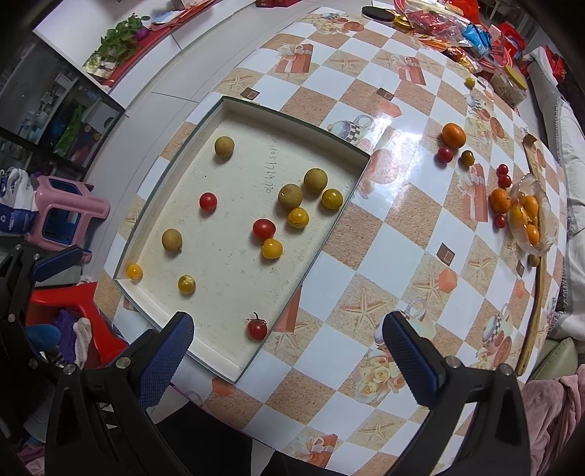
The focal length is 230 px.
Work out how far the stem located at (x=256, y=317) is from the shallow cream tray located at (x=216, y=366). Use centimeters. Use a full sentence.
The actual distance between the stem located at (x=256, y=317) and the shallow cream tray located at (x=216, y=366) is close to 7.5 cm.
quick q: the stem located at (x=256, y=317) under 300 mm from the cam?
Yes.
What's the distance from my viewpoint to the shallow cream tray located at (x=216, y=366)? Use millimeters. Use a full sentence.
Seen from the camera, the shallow cream tray located at (x=216, y=366) lies at a depth of 211 mm.
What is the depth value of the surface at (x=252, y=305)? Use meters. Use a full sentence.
Measured from the camera, the surface at (x=252, y=305) is 0.241 m away.
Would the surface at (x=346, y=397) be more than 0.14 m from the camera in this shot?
Yes.
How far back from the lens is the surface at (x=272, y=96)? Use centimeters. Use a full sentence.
The camera is separated from the surface at (x=272, y=96) by 28.4 cm.
